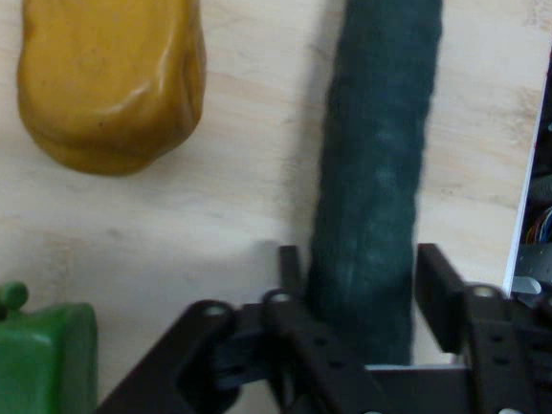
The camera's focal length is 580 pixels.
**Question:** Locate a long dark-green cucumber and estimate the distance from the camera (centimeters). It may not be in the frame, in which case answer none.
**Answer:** (381,173), 17.1 cm

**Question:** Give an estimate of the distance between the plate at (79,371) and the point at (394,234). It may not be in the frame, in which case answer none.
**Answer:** none

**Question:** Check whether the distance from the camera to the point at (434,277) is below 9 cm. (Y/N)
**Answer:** N

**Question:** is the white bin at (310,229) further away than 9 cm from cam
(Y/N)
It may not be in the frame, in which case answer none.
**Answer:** none

